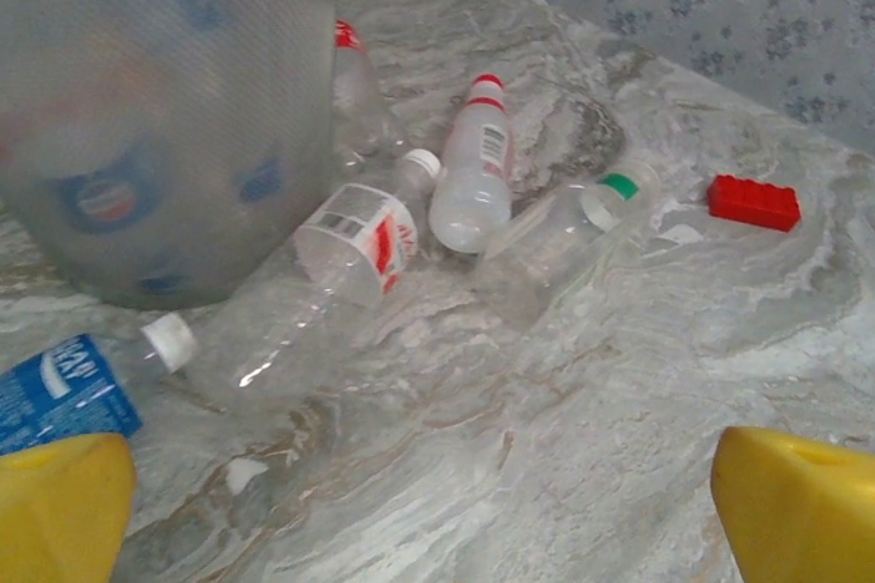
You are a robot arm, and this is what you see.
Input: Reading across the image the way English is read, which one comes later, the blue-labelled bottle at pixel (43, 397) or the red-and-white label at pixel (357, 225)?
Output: the red-and-white label
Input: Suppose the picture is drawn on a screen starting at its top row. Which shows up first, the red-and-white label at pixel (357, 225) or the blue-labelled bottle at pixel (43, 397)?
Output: the red-and-white label
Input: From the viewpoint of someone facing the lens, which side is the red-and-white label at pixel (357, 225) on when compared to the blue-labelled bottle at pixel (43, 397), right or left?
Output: left
